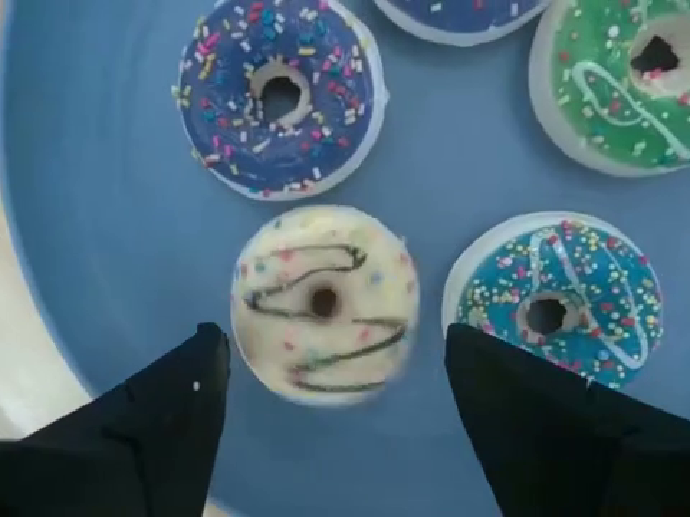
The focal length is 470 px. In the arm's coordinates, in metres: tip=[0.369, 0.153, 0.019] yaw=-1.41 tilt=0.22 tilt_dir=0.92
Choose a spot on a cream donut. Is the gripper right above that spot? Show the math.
Cream donut: at (322, 300)
Where the gripper would land: (339, 334)
Offset right in the picture ≈ -0.005 m
Offset up in the picture ≈ 0.008 m
Picture right, in the arm's axes = (cos(yaw), sin(yaw)) = (cos(-1.41), sin(-1.41)) = (0.160, -0.987)
Picture up, in the arm's axes = (-sin(yaw), cos(yaw)) = (0.987, 0.160)
Move = offset right × picture right + offset up × picture up = -0.005 × (0.160, -0.987) + 0.008 × (0.987, 0.160) = (0.007, 0.006) m
Target = tip + move = (0.369, 0.153) + (0.007, 0.006) = (0.376, 0.159) m
Distance to move = √(0.007² + 0.006²) = 0.009 m
Lined up (within 0.02 m)? 0.009 < 0.02, so yes
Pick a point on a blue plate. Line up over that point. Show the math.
Blue plate: at (92, 216)
Where the gripper would land: (339, 334)
Offset right in the picture ≈ -0.063 m
Offset up in the picture ≈ 0.028 m
Picture right, in the arm's axes = (cos(yaw), sin(yaw)) = (cos(-1.41), sin(-1.41)) = (0.160, -0.987)
Picture up, in the arm's axes = (-sin(yaw), cos(yaw)) = (0.987, 0.160)
Move = offset right × picture right + offset up × picture up = -0.063 × (0.160, -0.987) + 0.028 × (0.987, 0.160) = (0.018, 0.067) m
Target = tip + move = (0.369, 0.153) + (0.018, 0.067) = (0.387, 0.220) m
Distance to move = √(0.018² + 0.067²) = 0.069 m
Lined up already (within 0.02 m)? 0.069 ≥ 0.02, so no
